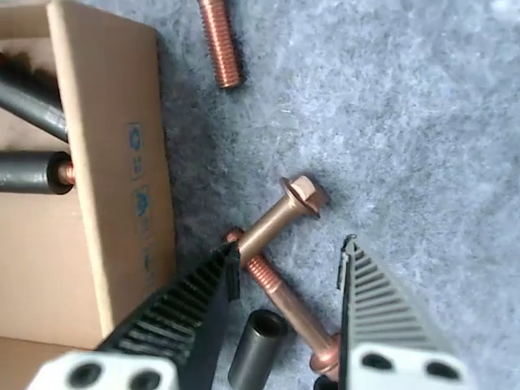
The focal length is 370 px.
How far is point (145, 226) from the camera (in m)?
0.134
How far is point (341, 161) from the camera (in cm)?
13.7
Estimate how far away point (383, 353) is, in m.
0.075
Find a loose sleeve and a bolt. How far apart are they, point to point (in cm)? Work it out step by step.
Loose sleeve: at (258, 348), depth ≈ 15.3 cm
Bolt: at (220, 49), depth ≈ 12.7 cm
Difference in the image plane ≈ 11.5 cm
Depth difference = 15.3 − 12.7 = 2.6 cm
Distance = √(difference in the image plane² + depth difference²) = √(11.5² + 2.6²) = 11.8 cm
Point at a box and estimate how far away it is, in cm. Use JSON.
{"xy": [106, 187], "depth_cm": 11.0}
